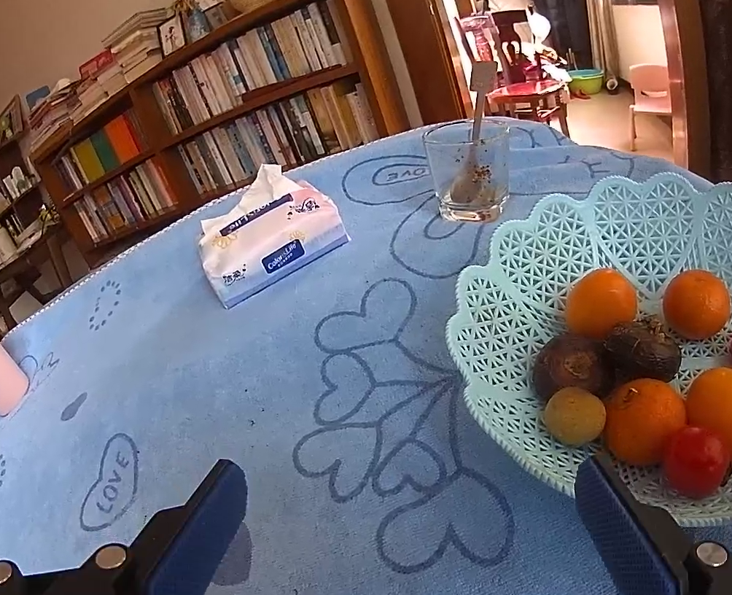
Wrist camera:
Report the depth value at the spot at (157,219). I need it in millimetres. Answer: The spot at (157,219) sits about 1656mm away.
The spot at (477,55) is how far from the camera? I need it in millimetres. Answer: Estimated at 2469mm.
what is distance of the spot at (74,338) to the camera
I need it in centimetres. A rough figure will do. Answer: Close to 46cm.
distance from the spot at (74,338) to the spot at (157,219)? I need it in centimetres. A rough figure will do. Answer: It comes to 135cm.
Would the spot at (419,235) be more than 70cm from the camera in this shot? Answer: No.
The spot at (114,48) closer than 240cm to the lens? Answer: Yes.
